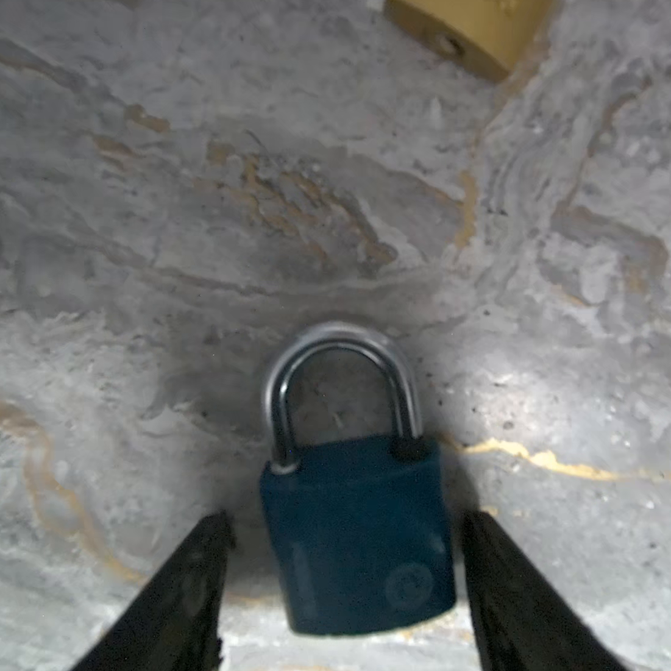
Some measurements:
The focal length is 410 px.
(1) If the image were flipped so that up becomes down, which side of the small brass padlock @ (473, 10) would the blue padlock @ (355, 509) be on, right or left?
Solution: left
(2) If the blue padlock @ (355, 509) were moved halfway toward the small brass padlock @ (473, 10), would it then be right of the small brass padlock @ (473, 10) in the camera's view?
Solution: no
